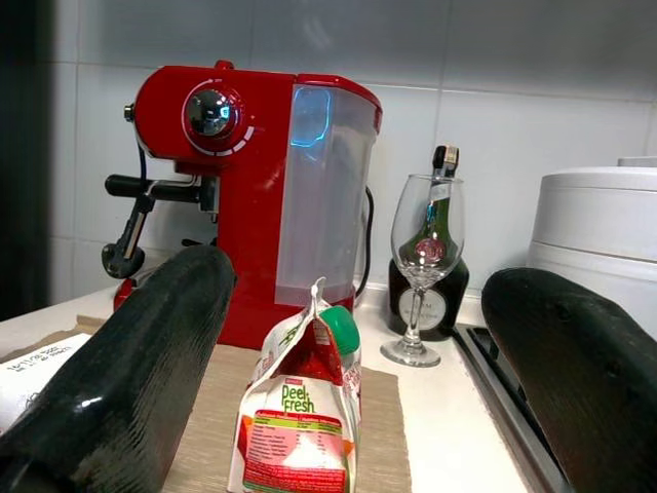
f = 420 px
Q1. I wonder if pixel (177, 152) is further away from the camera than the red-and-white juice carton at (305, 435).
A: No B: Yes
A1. B

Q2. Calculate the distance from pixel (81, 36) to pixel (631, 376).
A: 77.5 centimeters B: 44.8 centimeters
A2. A

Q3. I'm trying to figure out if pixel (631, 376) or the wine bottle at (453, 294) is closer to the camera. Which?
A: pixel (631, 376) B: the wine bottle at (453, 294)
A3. A

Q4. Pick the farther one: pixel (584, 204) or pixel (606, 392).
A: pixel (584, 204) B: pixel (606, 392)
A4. A

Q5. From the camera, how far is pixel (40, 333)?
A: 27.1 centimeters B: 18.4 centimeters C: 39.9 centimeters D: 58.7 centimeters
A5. C

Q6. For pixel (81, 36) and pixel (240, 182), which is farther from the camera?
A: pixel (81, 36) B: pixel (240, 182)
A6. A

